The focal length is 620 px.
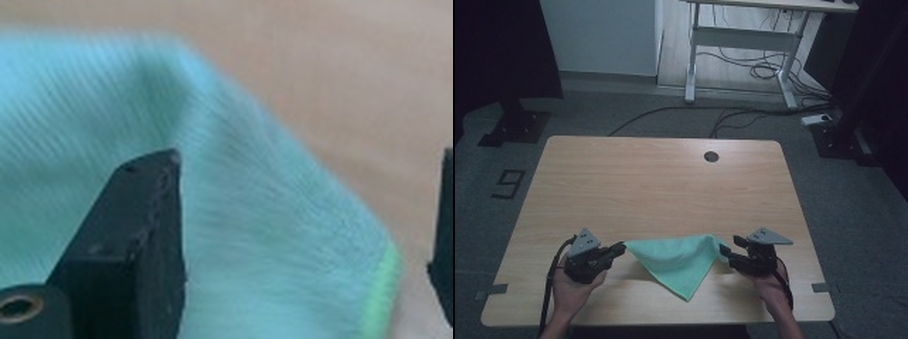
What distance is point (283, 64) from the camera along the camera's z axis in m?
0.225

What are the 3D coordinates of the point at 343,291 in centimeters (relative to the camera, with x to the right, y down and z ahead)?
(3.1, 3.2, 16.3)

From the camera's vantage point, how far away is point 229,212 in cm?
17.2

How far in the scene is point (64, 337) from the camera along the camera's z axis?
0.062 metres

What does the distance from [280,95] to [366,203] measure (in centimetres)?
5.5

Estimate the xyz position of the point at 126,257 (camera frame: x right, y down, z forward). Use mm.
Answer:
(-11, 10, 70)

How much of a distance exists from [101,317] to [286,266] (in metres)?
0.104

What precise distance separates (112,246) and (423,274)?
114 millimetres

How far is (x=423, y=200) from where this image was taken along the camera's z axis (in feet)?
0.584

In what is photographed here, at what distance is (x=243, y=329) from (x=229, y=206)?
0.109 ft

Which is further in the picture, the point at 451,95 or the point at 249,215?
the point at 451,95

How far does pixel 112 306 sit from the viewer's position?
7.0 cm

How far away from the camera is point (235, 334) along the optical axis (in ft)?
0.527

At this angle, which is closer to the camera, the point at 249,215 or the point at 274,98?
the point at 249,215

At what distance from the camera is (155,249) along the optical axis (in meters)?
0.079

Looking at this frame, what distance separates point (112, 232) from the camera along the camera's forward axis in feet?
0.248

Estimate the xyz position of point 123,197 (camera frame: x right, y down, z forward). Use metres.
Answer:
(-0.014, 0.004, 0.085)

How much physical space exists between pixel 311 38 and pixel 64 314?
18.5 centimetres

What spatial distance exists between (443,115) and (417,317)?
0.238ft

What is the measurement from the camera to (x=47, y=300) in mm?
68
